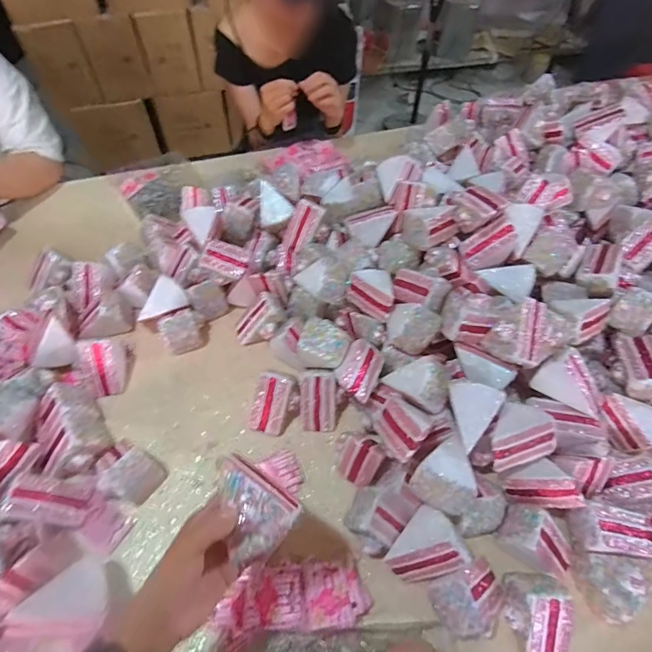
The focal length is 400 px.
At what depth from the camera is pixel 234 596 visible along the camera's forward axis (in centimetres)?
47.1

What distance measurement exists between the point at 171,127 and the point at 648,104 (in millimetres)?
2051

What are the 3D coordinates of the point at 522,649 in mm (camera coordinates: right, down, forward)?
(222, 365, 456)

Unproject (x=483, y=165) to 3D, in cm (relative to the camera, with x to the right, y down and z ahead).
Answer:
(33.0, -33.7, 84.7)

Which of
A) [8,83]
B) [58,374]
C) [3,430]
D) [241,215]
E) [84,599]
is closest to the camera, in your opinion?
[84,599]

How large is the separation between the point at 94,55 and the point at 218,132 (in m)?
0.62

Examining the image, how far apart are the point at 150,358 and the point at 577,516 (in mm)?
657

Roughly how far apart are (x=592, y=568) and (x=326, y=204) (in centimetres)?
68.5

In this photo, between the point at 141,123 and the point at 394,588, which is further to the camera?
the point at 141,123

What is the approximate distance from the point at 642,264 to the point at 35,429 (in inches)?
40.03

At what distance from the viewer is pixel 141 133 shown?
6.747 ft

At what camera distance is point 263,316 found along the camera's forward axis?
26.80 inches

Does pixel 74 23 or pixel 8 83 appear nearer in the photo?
pixel 8 83

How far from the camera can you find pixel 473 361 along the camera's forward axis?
595 millimetres

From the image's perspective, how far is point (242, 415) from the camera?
2.008 ft

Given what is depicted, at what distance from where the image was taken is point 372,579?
0.51m

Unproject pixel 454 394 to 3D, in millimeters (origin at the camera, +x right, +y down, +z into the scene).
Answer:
(164, 88, 517)

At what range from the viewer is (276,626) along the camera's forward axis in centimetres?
45.9

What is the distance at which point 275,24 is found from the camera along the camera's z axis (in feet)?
3.37

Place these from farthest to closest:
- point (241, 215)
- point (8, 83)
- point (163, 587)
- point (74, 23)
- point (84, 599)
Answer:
1. point (74, 23)
2. point (8, 83)
3. point (241, 215)
4. point (84, 599)
5. point (163, 587)

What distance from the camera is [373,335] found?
63.0 cm

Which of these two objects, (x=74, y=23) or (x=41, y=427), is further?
(x=74, y=23)

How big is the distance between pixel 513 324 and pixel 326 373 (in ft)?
0.87
